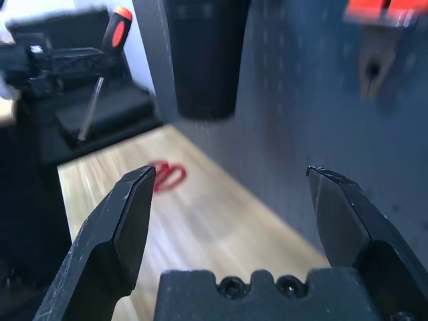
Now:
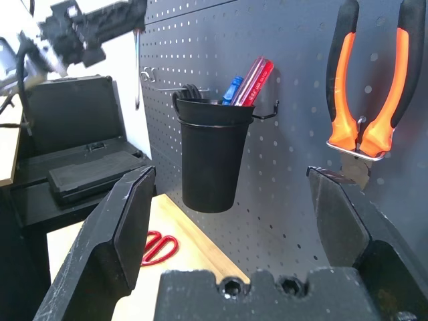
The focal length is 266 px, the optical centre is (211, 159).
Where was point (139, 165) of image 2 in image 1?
[145, 102]
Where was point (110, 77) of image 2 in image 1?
[106, 8]
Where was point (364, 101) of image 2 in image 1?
out of view
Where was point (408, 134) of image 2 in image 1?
out of view
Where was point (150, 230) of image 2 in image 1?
[156, 160]
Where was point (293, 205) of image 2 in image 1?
[302, 113]
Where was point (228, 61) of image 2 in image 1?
out of view
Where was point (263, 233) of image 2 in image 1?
[270, 151]
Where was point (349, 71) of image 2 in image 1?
out of view
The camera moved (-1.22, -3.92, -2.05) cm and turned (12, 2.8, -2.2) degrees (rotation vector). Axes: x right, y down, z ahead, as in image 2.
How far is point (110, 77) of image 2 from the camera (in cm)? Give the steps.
Match in image 1: (106, 8)
Lens distortion: small
Corrected for the turn = (106, 8) rotated by (-12, -2.8, 2.2) degrees = (105, 69)
Shift in y = 69 - 77 = -8 px, too small to triangulate
Depth by eye ~ 133.5 cm
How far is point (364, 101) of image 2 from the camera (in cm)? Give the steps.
Match in image 1: out of view, so can't triangulate
Depth by eye ~ 21.3 cm
